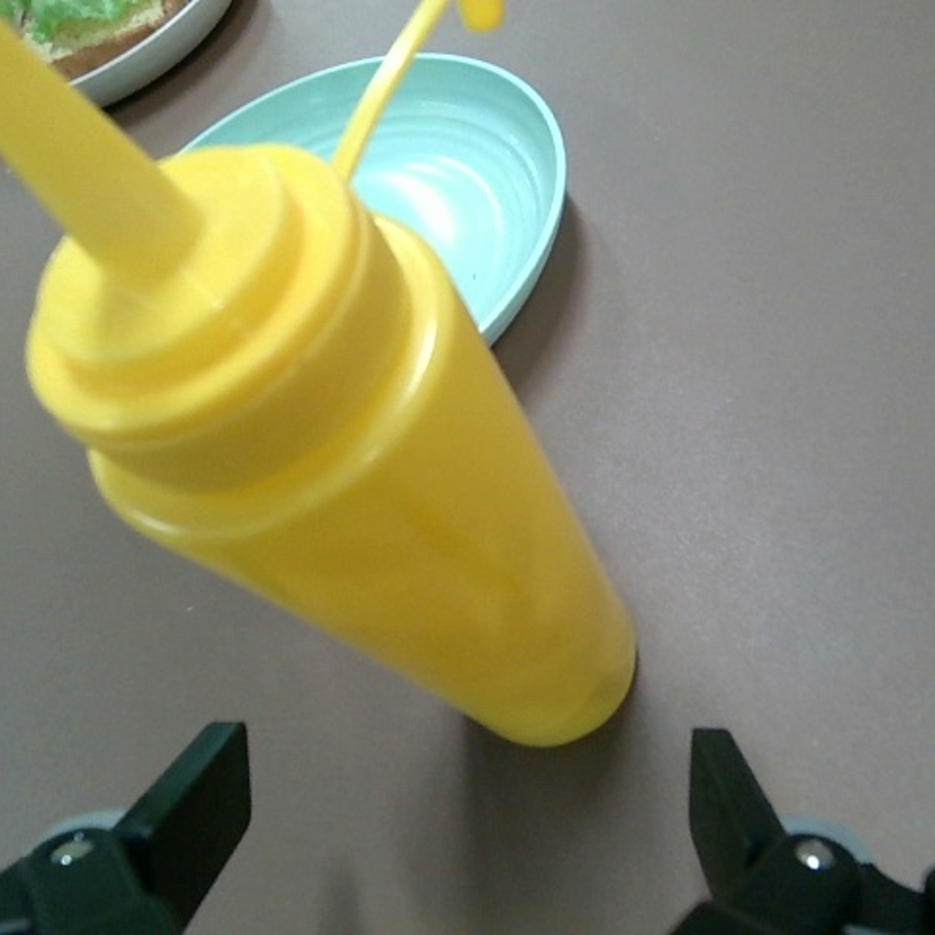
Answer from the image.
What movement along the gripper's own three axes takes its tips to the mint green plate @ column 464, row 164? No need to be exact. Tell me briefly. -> Should be 1 cm left, 17 cm up and 16 cm forward.
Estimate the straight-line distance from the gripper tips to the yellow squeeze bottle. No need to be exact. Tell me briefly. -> Estimated at 12 cm.
